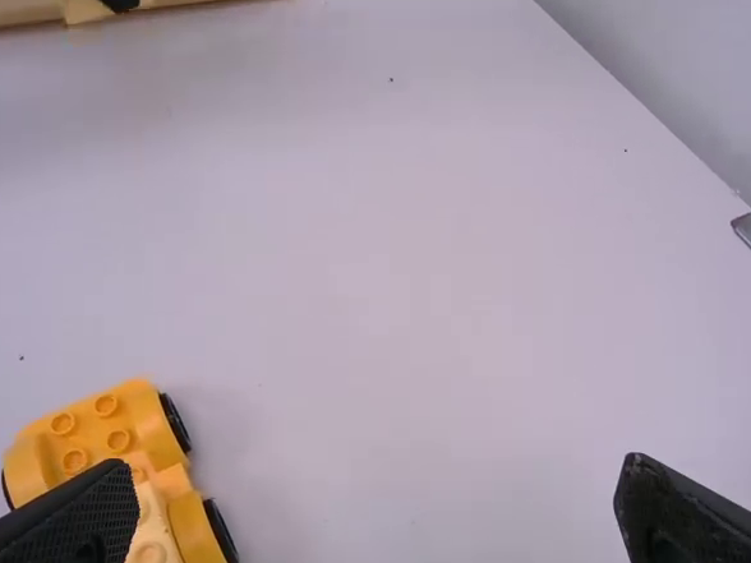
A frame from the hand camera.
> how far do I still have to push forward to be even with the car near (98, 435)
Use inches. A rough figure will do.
3in
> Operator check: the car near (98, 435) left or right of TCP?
left
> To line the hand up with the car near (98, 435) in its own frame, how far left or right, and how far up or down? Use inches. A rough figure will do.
left: 4in, down: 2in
